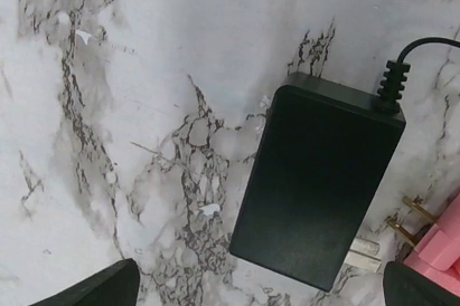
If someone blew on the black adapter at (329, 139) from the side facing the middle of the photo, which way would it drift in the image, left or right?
right

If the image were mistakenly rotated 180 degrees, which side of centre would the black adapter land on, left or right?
left

